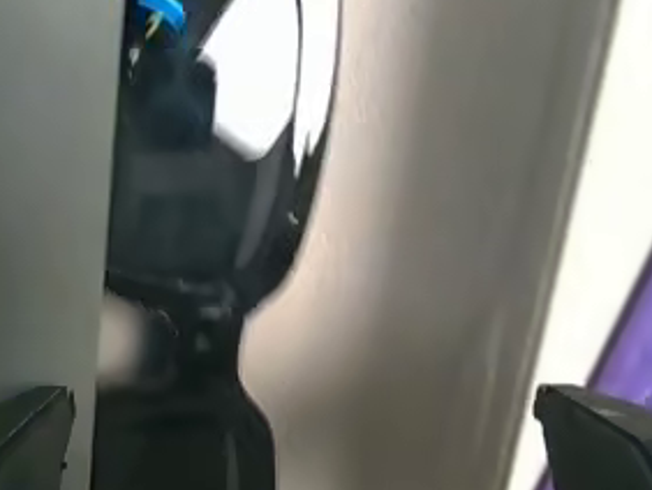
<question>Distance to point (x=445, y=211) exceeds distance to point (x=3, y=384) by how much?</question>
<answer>38 millimetres</answer>
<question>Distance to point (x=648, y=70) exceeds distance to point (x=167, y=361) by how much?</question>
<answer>84 millimetres</answer>
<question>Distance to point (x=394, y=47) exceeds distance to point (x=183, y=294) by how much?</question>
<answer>30 millimetres</answer>
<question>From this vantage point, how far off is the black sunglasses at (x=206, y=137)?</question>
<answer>137 millimetres</answer>
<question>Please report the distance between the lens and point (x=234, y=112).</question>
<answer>139 millimetres</answer>
